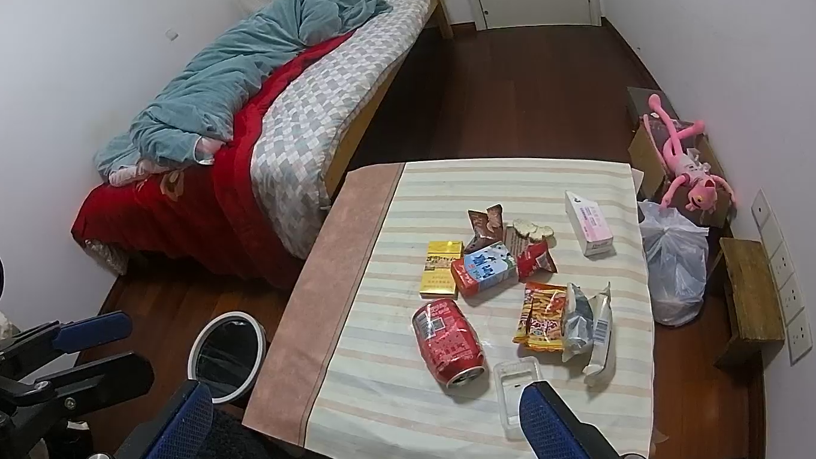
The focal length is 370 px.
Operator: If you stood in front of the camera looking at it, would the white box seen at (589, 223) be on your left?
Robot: yes
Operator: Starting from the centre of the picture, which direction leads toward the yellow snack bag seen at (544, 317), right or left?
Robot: right
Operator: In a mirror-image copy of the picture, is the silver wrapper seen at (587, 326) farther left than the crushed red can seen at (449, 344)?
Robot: yes
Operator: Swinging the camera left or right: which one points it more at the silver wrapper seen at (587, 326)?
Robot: right
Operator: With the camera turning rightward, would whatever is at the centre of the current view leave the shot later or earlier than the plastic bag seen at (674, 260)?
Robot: earlier
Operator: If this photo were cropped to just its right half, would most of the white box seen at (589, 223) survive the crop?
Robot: yes
